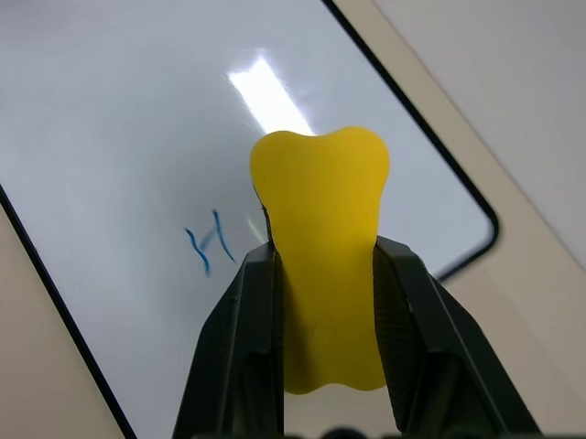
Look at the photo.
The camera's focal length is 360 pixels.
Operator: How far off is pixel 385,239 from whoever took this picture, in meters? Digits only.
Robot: 0.096
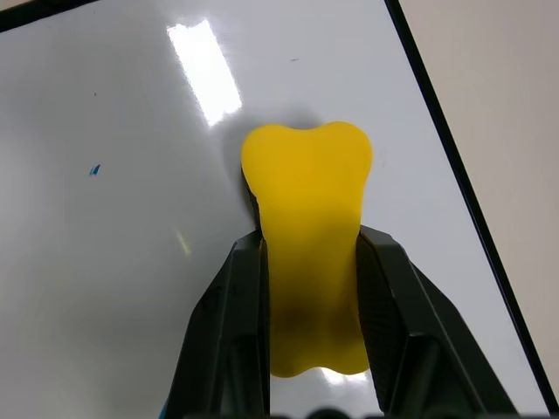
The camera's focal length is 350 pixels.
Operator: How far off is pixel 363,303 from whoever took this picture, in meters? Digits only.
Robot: 0.085
